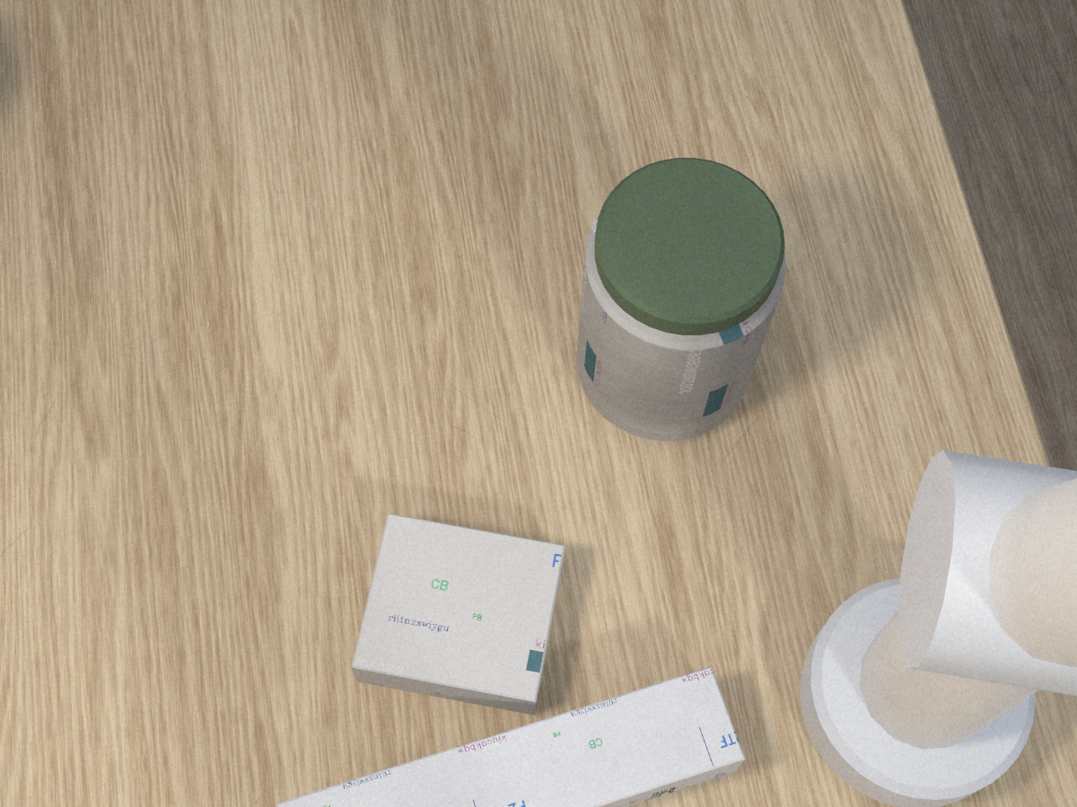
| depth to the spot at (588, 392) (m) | 0.724 |
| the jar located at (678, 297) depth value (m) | 0.614 |
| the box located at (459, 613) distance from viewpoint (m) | 0.663 |
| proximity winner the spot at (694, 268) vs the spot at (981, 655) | spot at (981, 655) |
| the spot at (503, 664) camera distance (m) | 0.655 |
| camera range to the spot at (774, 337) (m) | 0.751 |
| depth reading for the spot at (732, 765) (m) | 0.643 |
